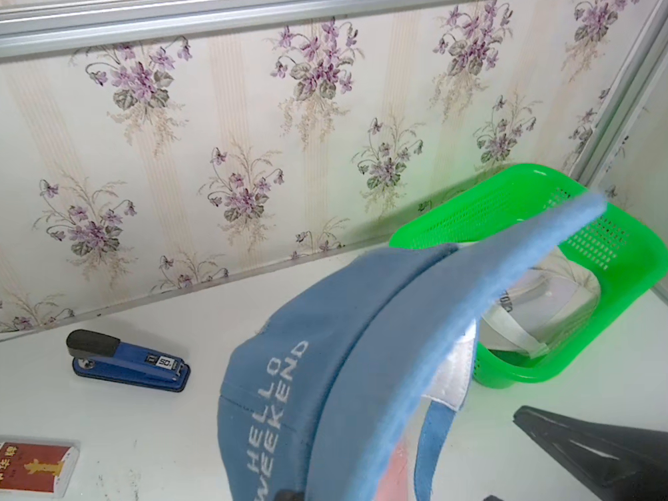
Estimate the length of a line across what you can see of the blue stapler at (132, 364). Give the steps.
Physical span ≈ 15.2 cm
Endpoints: (67, 348), (188, 379)
Span in pixels = √((188 − 67)² + (379 − 348)²) = 125 px
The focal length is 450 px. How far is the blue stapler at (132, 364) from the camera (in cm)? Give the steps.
Depth = focal length × physical span / span in pixels = 450 × 15.2 / 125 = 54.7 cm
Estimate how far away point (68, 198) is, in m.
0.57
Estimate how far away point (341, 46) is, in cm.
56.8
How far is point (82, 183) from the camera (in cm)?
56.6
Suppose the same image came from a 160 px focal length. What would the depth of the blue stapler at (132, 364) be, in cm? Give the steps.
Depth = focal length × physical span / span in pixels = 160 × 15.2 / 125 = 19.5 cm
